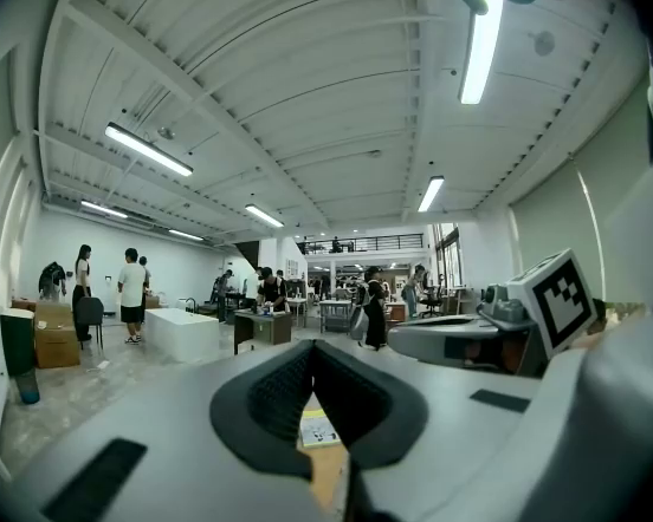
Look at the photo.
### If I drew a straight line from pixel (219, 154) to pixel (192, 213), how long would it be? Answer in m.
2.57 metres

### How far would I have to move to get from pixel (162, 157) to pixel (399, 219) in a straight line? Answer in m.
4.49 metres

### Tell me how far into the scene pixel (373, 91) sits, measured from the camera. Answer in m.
1.21 metres

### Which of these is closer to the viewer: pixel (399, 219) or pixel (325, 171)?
pixel (325, 171)

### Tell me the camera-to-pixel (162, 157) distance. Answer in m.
1.32 metres

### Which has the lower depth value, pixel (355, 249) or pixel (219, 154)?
pixel (219, 154)

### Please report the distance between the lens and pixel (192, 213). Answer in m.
3.59 metres

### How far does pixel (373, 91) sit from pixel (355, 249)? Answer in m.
4.29 metres

